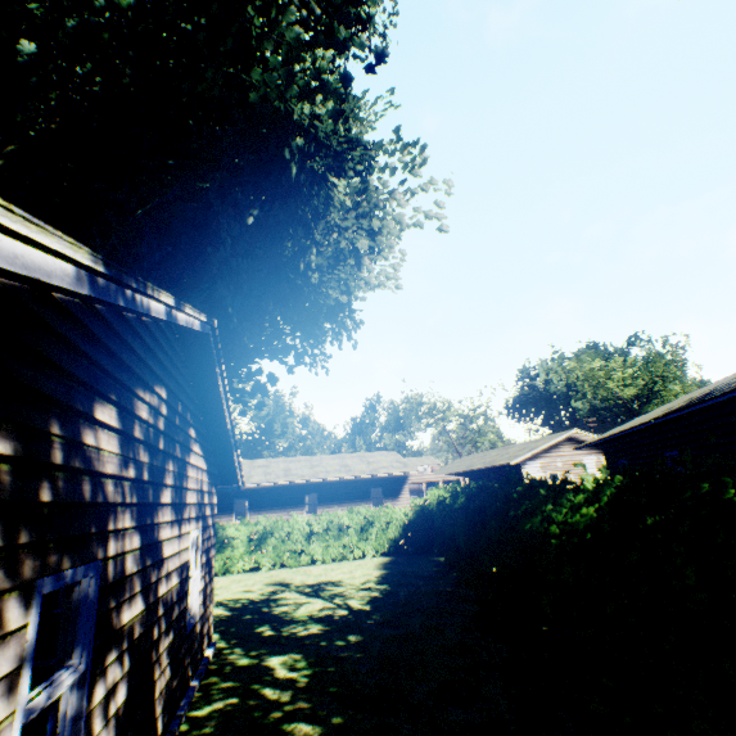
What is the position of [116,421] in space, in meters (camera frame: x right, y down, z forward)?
(-2.47, 0.53, 4.04)

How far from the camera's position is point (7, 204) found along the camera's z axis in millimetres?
1475

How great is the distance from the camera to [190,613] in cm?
783

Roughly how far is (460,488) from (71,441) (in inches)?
421

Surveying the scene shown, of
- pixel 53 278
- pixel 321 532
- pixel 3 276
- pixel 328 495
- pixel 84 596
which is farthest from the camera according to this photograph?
pixel 328 495

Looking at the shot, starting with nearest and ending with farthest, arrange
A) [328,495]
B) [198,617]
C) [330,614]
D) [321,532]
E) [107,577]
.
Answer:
[107,577] → [198,617] → [330,614] → [321,532] → [328,495]

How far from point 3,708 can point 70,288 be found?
242 centimetres

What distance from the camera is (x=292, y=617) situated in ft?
37.7

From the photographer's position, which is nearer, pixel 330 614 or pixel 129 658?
pixel 129 658

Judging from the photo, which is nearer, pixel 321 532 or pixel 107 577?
pixel 107 577

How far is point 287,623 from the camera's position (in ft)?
35.8

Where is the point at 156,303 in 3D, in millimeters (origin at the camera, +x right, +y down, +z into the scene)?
(-1864, -566, 3598)

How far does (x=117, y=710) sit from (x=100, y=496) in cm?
217

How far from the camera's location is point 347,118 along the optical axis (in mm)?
9267

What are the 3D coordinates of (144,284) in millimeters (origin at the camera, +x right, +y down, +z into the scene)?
(-1647, -616, 3012)

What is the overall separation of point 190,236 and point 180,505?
1044 cm

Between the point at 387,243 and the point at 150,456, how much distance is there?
12518 mm

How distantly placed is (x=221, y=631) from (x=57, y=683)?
30.1 feet

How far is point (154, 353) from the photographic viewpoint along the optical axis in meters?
5.33

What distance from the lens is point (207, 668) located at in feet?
27.3

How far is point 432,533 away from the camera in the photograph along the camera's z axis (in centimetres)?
2149

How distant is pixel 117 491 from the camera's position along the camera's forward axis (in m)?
4.05
